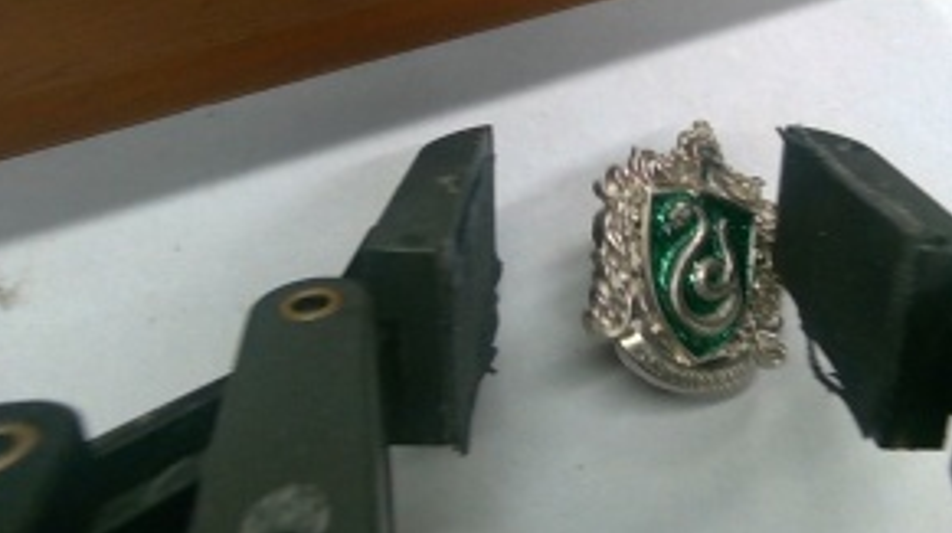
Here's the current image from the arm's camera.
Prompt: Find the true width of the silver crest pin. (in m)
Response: roughly 0.025 m

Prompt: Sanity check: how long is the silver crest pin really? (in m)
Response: Approximately 0.037 m.

